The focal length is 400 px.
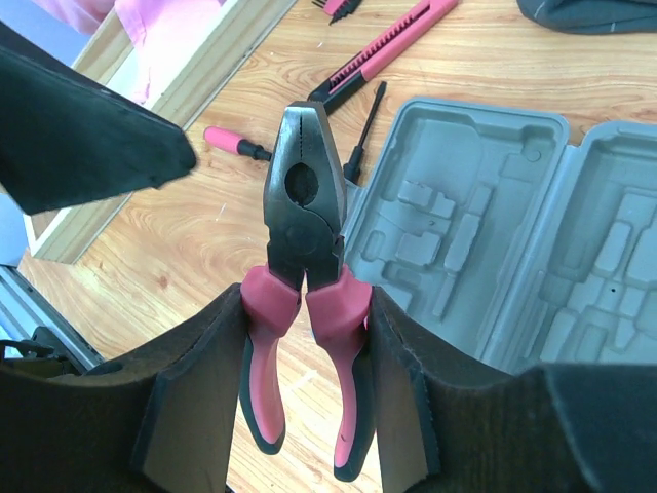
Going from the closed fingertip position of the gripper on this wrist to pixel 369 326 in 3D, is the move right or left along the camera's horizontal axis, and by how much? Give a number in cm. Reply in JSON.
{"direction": "right", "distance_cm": 2.1}

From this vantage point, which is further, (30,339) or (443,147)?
(30,339)

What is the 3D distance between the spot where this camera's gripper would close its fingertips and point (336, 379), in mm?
183

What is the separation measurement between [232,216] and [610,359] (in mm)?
331

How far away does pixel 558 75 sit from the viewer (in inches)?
11.01

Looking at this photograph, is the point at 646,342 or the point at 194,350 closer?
the point at 194,350

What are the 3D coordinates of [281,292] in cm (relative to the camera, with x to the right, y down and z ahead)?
(-1.4, 1.5, 12.7)

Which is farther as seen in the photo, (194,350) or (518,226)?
(518,226)

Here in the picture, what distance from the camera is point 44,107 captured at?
0.115 metres

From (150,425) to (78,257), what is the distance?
1.858 feet

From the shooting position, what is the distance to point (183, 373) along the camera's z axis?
0.076 metres

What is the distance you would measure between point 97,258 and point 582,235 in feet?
1.754

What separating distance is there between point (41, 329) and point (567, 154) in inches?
24.68

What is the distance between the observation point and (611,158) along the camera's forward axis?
244 mm

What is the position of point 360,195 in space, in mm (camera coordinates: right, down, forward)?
(27, -37, 309)

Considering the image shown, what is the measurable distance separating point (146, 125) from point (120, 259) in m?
0.436

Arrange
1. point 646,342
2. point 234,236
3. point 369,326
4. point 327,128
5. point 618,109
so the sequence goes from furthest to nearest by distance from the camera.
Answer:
point 234,236 → point 618,109 → point 646,342 → point 369,326 → point 327,128

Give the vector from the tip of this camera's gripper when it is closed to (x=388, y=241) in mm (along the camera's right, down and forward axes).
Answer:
(54, -21, 155)

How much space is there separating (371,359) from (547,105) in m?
0.246

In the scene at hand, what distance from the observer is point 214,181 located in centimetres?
43.8

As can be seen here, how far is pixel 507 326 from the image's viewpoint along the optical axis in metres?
0.238

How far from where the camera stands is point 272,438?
0.560 feet

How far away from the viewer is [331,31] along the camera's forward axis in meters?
0.403

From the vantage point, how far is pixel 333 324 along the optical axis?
0.125 m

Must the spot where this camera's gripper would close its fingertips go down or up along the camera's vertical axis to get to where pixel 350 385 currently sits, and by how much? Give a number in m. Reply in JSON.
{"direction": "down", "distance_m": 0.030}

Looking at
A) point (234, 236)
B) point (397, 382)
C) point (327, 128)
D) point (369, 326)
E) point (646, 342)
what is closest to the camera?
point (397, 382)

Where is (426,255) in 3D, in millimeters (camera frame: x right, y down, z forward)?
(70, 8, 278)
